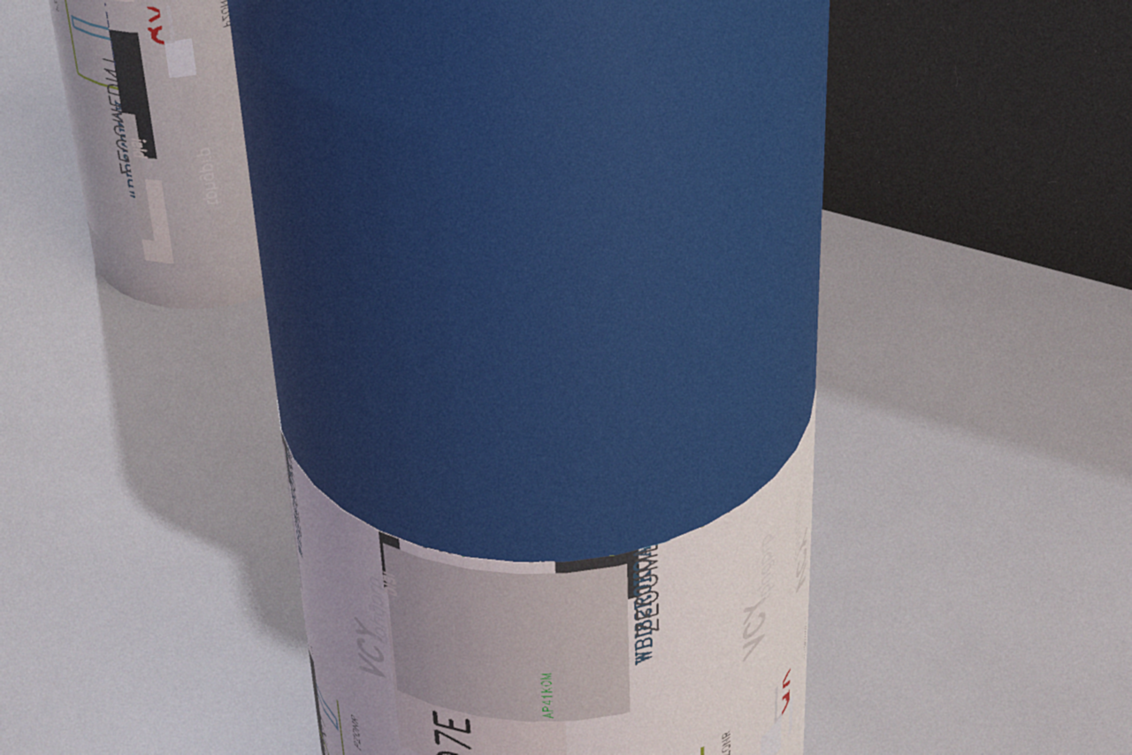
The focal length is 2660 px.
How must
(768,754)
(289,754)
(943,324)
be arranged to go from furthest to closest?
(943,324)
(289,754)
(768,754)

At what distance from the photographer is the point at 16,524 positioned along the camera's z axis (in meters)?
0.647

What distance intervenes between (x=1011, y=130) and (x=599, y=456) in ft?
1.098

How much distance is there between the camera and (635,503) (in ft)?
1.302

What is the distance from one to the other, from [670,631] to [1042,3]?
0.304 metres

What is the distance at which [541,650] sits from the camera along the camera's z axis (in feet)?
1.354

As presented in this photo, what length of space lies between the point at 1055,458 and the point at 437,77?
0.336 meters

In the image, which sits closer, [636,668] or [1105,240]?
[636,668]

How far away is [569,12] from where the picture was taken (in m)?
0.351

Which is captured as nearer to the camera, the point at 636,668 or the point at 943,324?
the point at 636,668

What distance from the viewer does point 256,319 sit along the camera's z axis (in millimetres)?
709

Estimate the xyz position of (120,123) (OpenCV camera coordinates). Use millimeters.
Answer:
(-114, -65, 679)

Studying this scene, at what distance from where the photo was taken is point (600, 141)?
355 millimetres

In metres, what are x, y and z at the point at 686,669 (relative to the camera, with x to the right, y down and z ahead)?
(0.019, 0.047, 0.423)

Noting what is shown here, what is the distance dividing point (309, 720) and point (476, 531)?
205 millimetres

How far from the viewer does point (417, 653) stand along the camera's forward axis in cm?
42.1

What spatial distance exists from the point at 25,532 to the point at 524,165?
32.1 cm

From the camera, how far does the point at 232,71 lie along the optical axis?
0.672 metres

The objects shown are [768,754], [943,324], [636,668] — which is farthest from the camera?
[943,324]

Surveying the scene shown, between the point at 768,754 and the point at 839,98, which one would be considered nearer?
the point at 768,754

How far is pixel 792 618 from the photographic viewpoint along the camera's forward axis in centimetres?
44.4

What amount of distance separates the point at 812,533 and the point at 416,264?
0.924ft

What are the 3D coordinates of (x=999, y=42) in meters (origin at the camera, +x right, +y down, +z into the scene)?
(0.111, -0.086, 0.682)
